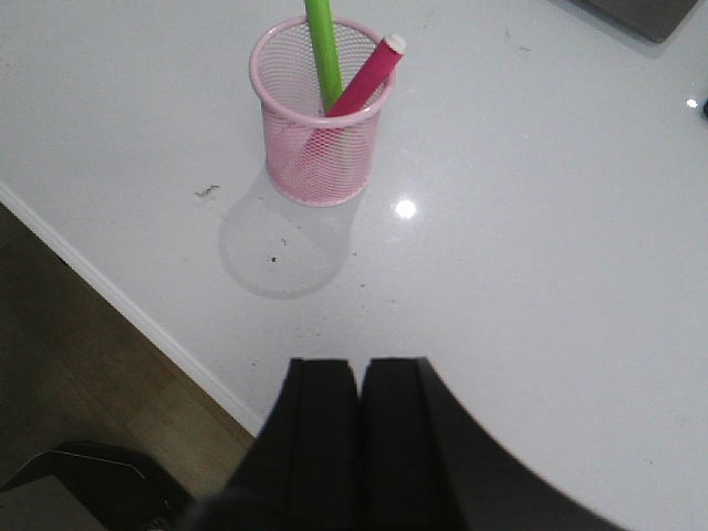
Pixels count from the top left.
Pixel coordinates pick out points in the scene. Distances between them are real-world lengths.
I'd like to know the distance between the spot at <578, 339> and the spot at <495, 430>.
8.9 cm.
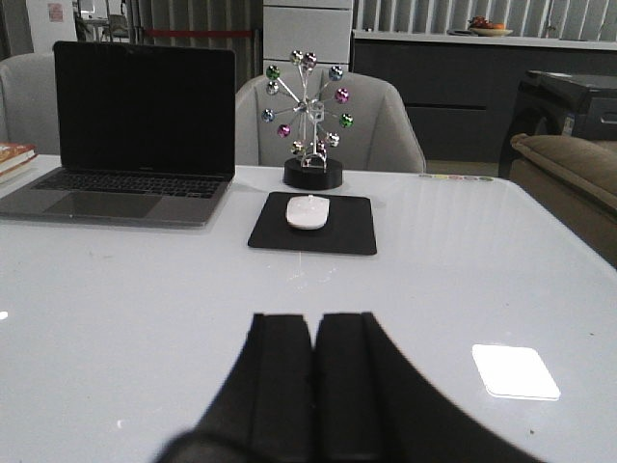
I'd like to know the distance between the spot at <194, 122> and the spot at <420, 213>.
39.8 cm.
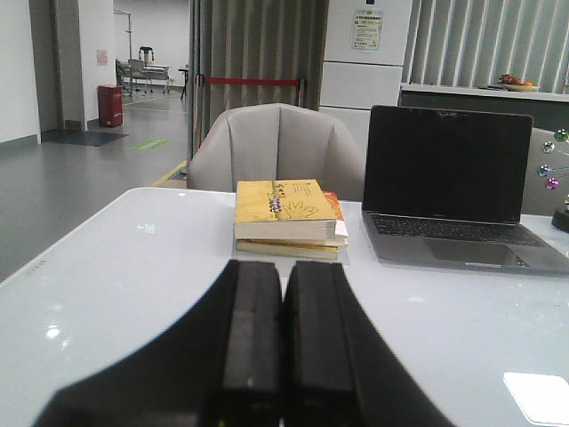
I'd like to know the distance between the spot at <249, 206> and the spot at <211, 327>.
59.1 cm.
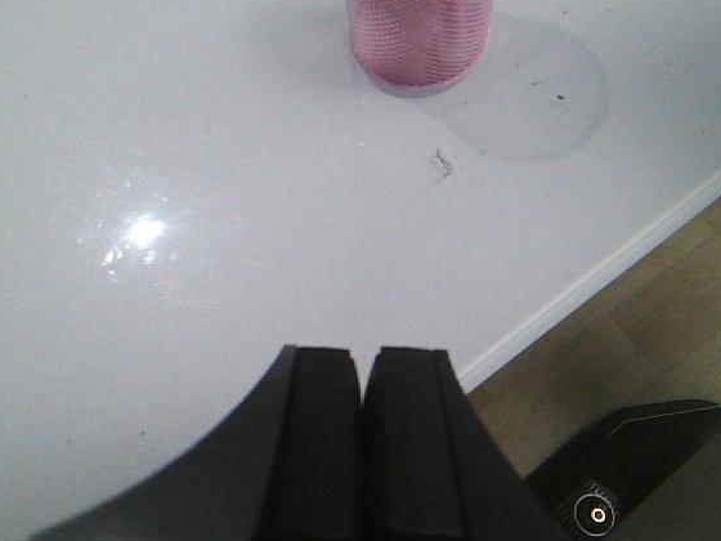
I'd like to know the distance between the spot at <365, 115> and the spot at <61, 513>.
25.1 cm.
